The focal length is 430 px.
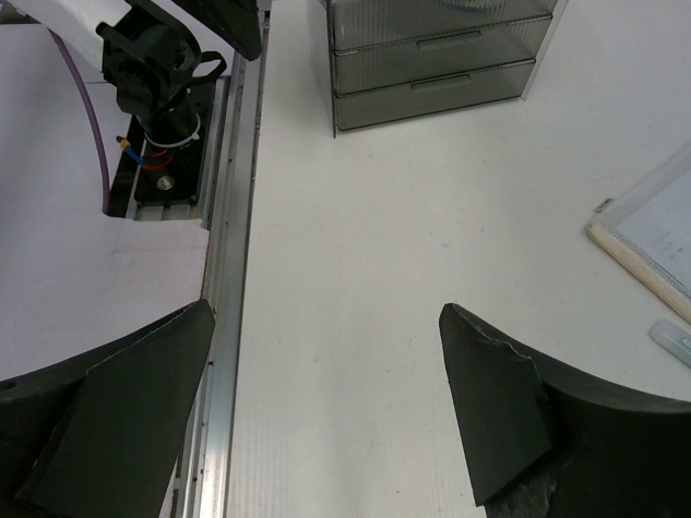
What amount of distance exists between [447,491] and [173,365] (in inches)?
11.57

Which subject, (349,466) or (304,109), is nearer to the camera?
(349,466)

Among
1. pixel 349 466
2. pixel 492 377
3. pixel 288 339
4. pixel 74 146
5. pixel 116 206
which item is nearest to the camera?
pixel 492 377

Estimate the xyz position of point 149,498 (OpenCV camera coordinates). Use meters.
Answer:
(-0.047, 0.058, 0.101)

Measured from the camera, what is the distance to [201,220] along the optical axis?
463 mm

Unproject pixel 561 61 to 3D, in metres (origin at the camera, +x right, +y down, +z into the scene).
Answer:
(0.294, -0.269, 0.581)

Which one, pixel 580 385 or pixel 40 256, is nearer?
pixel 580 385

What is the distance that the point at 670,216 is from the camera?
1.469 ft

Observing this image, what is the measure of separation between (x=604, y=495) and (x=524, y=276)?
387mm

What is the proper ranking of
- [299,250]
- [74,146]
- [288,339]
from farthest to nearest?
[74,146] → [299,250] → [288,339]

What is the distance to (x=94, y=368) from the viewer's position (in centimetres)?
8.5

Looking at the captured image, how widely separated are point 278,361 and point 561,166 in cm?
38.2

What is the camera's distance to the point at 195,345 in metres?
0.132

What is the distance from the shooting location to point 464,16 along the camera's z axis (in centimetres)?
43.0

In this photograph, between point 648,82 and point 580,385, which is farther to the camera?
point 648,82

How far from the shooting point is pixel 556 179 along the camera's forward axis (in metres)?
0.481

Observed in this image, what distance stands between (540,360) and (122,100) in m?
0.464

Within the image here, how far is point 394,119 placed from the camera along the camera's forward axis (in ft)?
1.713

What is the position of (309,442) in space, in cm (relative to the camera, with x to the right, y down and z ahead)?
(-3.0, 15.2, 35.0)

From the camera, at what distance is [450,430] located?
35.3 centimetres

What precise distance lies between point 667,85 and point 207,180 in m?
0.594

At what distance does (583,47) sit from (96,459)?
2.365ft

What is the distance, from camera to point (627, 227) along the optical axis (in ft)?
1.440
